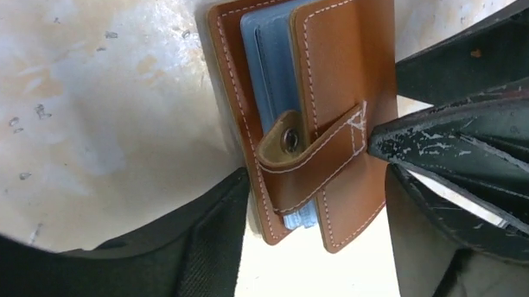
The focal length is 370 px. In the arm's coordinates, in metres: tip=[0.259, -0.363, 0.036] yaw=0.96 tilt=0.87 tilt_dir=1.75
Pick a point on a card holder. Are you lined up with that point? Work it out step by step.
Card holder: pixel (310, 164)
Going straight down, the gripper lands at: (318, 173)
Gap right in the picture ~ -0.012 m
Gap up in the picture ~ 0.010 m
Picture right, in the arm's axes = (cos(yaw), sin(yaw)) = (cos(0.96), sin(0.96)) = (0.574, 0.819)
Picture up, in the arm's axes = (-sin(yaw), cos(yaw)) = (-0.819, 0.574)
Move = gap right * picture right + gap up * picture up = -0.012 * (0.574, 0.819) + 0.010 * (-0.819, 0.574) = (-0.015, -0.004) m
Goal = tip + move = (0.259, -0.363) + (-0.015, -0.004) = (0.244, -0.367) m
Length of the move = sqrt((-0.015)**2 + (-0.004)**2) = 0.016 m
Lined up (within 0.02 m)? 0.016 < 0.02, so yes
